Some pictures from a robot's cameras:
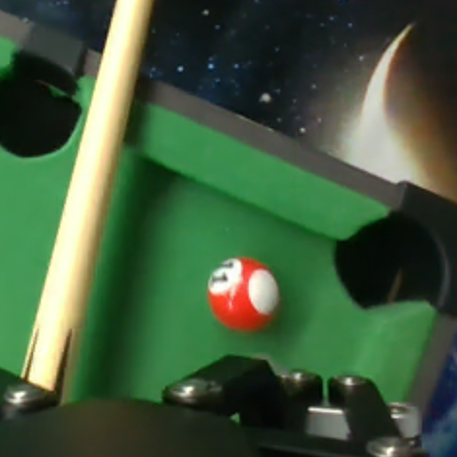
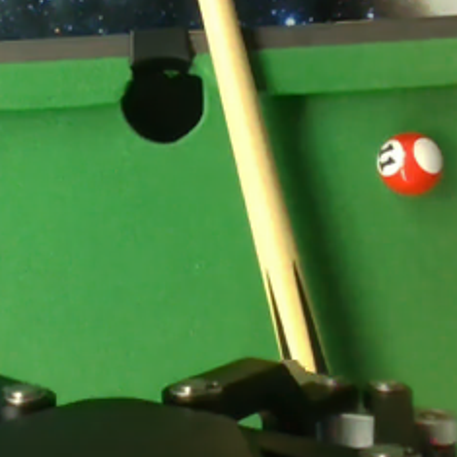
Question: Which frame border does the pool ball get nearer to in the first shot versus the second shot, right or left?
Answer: left

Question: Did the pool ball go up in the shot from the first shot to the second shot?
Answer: yes

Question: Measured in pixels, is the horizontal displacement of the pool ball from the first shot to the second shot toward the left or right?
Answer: right

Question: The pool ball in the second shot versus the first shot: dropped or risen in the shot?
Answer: risen

